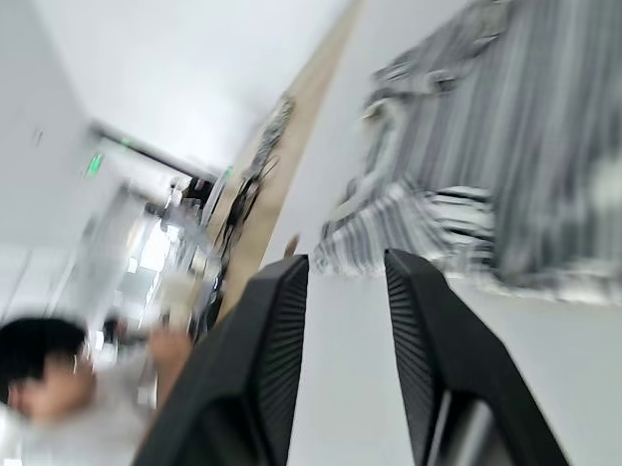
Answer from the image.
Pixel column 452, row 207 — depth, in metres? Roughly 0.200m.
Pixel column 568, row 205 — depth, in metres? Roughly 0.140m.
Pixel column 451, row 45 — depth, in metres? Roughly 0.301m.
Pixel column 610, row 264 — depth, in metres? Roughly 0.116m.
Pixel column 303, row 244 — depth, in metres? Roughly 0.399m.
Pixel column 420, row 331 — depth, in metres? Roughly 0.059m.
